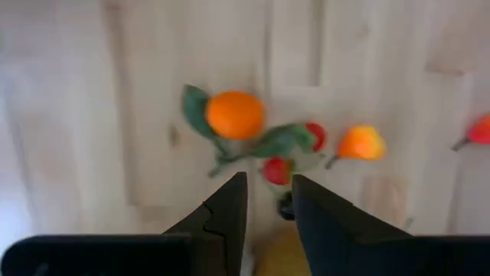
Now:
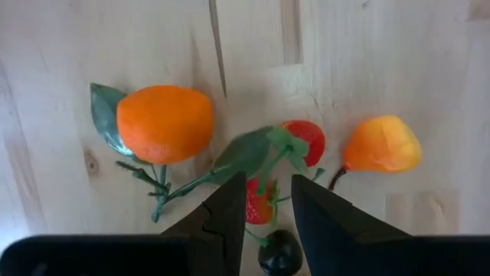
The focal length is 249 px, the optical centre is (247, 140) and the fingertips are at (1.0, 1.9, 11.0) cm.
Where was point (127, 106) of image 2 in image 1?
[215, 103]
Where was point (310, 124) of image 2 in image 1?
[319, 126]
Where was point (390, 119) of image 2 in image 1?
[369, 128]
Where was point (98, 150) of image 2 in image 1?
[179, 127]
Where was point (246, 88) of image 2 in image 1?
[283, 97]
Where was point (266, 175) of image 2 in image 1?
[287, 155]
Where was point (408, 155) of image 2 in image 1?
[378, 151]
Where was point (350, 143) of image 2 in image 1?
[342, 140]
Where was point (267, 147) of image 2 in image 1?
[291, 137]
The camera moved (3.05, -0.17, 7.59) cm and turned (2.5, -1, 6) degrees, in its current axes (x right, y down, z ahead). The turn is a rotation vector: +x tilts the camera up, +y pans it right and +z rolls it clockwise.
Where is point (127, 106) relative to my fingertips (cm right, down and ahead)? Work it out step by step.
In image 1: (215, 103)
Lens distortion: small
With the camera's turn undone = (215, 103) rotated by (-2.5, 1, -6) degrees = (216, 117)
Parallax in x = 216 - 127 = 89 px
Pixels from centre = 216 - 247 = -31 px
Depth = (focal length * move right - pixels from centre * move ahead) / parallax = (249 * 3.05 - (-31) * 7.59) / 89 = (759.45 - (-235.29)) / 89 = 994.74 / 89 = 11.2 cm
Right of the camera = (x - centre x) * depth / focal length = (127 - 247) * 11.2 / 249 = -5.4 cm
Down from the camera = (y - centre y) * depth / focal length = (106 - 140) * 11.2 / 249 = -1.5 cm
From the fingertips = (right, down, depth) - fingertips = (-5.4, -1.5, 11.2) - (1.0, 1.9, 11.0) = (-6.4, -3.4, 0.2) cm
Would closing now pinch that exact spot? no
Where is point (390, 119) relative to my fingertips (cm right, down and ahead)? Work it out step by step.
In image 1: (369, 128)
Lens distortion: small
With the camera's turn undone = (369, 128) rotated by (-2.5, 1, -6) degrees = (373, 126)
Parallax in x = 373 - 390 = -17 px
Pixels from centre = 373 - 247 = 126 px
Depth = (focal length * move right - pixels from centre * move ahead) / parallax = (249 * 3.05 - 126 * 7.59) / (-17) = (759.45 - 956.34) / (-17) = -196.89 / (-17) = 11.6 cm
Right of the camera = (x - centre x) * depth / focal length = (390 - 247) * 11.6 / 249 = 6.7 cm
Down from the camera = (y - centre y) * depth / focal length = (119 - 140) * 11.6 / 249 = -1.0 cm
From the fingertips = (right, down, depth) - fingertips = (6.7, -1.0, 11.6) - (1.0, 1.9, 11.0) = (5.7, -2.9, 0.6) cm
Would closing now pinch that exact spot? no
